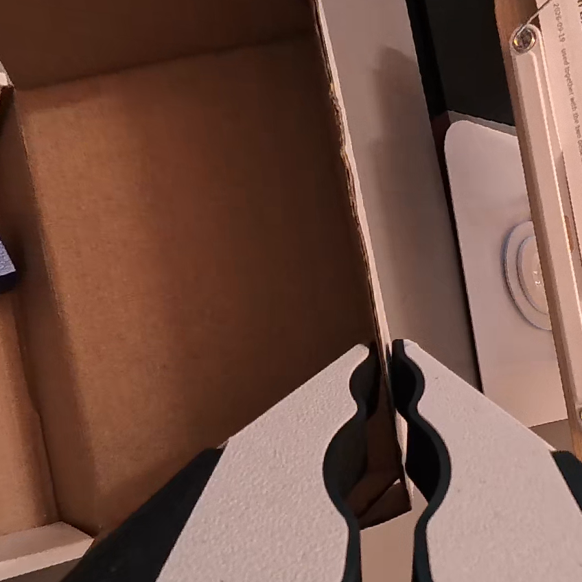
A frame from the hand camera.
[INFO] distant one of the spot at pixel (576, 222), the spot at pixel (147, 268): the spot at pixel (576, 222)
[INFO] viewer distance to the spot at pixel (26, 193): 0.212 meters
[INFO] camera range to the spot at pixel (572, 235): 0.275 meters
